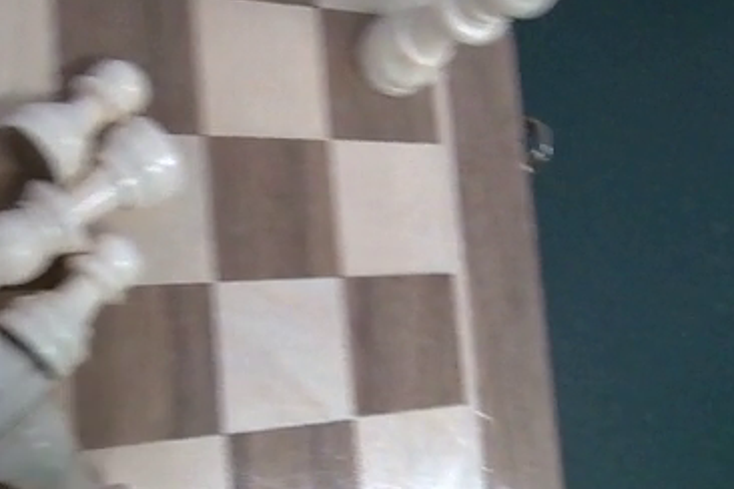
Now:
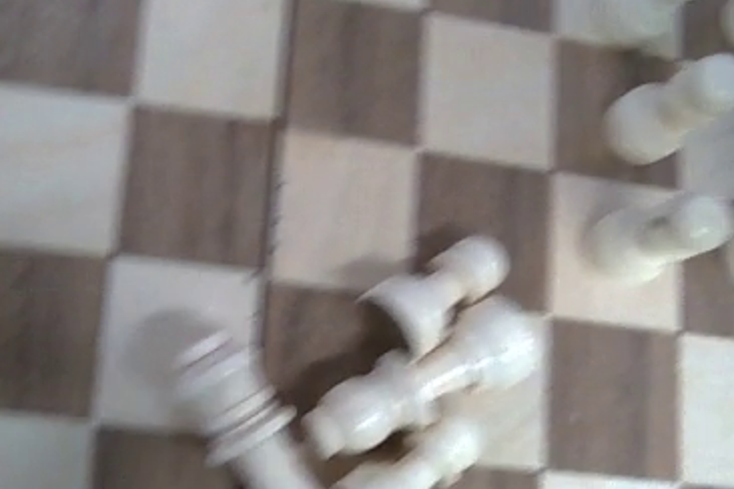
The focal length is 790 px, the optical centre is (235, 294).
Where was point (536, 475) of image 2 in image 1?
[208, 287]
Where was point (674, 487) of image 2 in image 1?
[338, 282]
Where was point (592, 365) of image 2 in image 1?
[251, 178]
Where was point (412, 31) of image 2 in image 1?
out of view
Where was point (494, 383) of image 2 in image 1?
[145, 200]
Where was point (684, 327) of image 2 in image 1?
[333, 135]
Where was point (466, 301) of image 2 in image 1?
[110, 126]
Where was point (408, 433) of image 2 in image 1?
[64, 261]
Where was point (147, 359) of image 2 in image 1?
out of view
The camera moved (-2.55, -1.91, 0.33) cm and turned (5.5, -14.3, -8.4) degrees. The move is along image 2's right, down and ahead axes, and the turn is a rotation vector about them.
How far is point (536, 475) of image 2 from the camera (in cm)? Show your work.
Match in image 1: (208, 287)
Lens distortion: small
Corrected for the turn = (208, 287) rotated by (-5.5, 14.3, 8.4) degrees = (403, 375)
Disparity in x = 403 − 536 = -133 px
Pixels from centre = 403 − 235 = 168 px
Depth = (focal length × move right − pixels from centre × move ahead) ÷ disparity = (790 × (-2.55) − 168 × 0.33) ÷ (-133) = (-2014.5 − 55.44) ÷ (-133) = -2069.94 ÷ (-133) = 15.6 cm
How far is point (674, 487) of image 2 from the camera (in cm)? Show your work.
Match in image 1: (338, 282)
Lens distortion: small
Corrected for the turn = (338, 282) rotated by (-5.5, 14.3, 8.4) degrees = (545, 391)
Disparity in x = 545 − 674 = -129 px
Pixels from centre = 545 − 235 = 310 px
Depth = (focal length × move right − pixels from centre × move ahead) ÷ disparity = (790 × (-2.55) − 310 × 0.33) ÷ (-129) = (-2014.5 − 102.3) ÷ (-129) = -2116.8 ÷ (-129) = 16.4 cm
